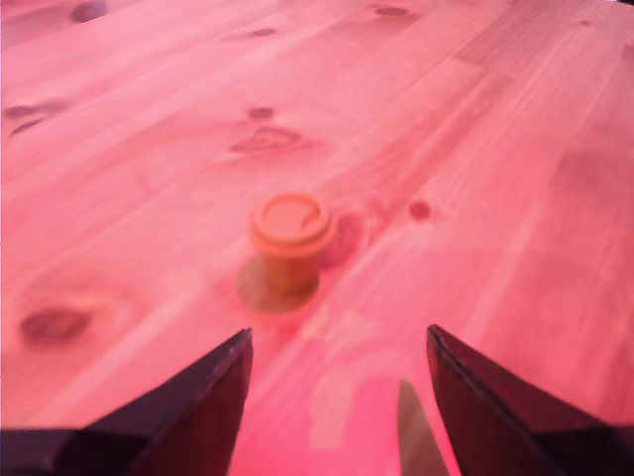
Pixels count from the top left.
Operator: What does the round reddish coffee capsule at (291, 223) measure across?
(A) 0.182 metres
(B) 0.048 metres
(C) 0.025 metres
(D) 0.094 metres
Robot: (C) 0.025 metres
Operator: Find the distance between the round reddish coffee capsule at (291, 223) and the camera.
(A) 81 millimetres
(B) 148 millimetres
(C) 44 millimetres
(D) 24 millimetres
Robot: (B) 148 millimetres
